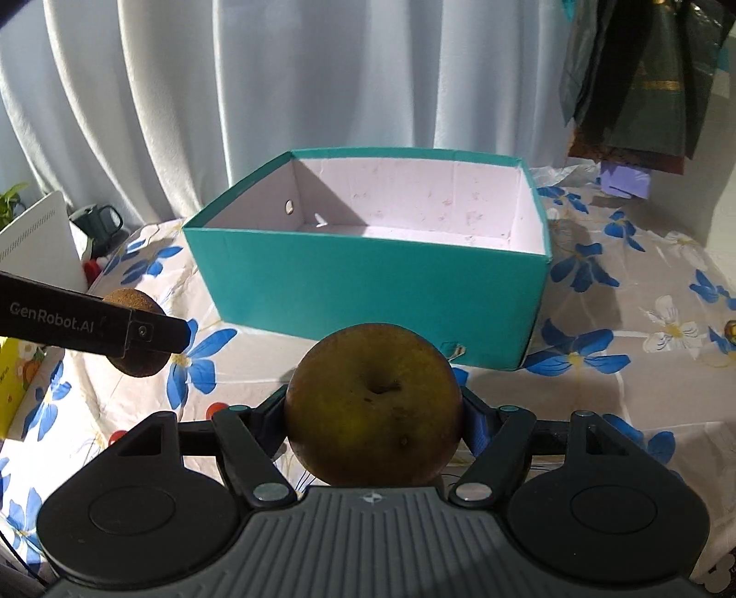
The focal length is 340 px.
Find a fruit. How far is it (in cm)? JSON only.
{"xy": [374, 405], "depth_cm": 9.9}
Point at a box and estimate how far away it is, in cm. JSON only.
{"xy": [307, 258], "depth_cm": 23.6}
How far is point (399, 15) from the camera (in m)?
0.36
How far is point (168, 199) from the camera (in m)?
0.53
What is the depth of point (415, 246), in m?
0.20
